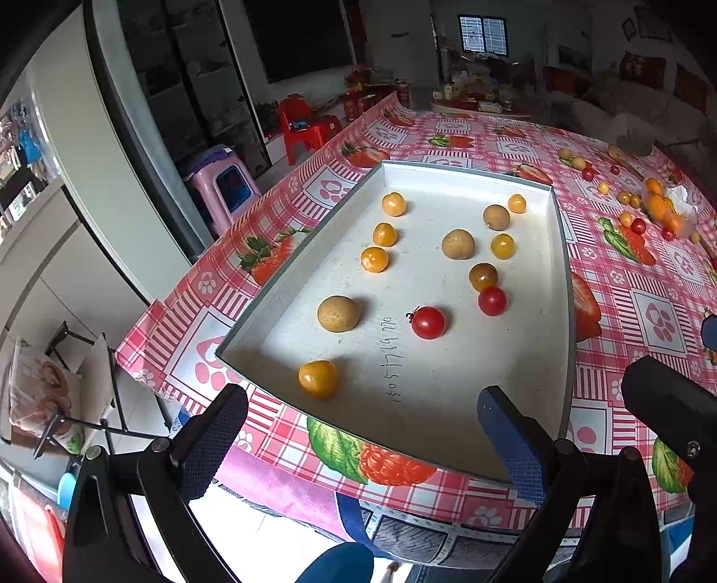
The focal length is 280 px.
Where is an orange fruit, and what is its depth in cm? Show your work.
Position in the image: (318, 379)
Edge pixels: (300, 385), (339, 375)
Size in pixels = √((339 − 300)² + (385 − 375)²) = 40 px
Real size ≈ 2.4 cm
Depth = focal length × real size ÷ size in pixels = 280 × 2.4 ÷ 40 = 16.8 cm
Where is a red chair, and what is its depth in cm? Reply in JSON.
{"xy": [295, 110], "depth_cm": 169.7}
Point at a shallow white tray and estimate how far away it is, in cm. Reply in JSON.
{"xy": [513, 183], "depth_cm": 25.3}
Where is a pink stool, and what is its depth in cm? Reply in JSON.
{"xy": [223, 179], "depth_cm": 117.2}
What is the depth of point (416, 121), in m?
0.542
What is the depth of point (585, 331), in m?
0.164
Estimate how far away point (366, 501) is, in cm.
12.5
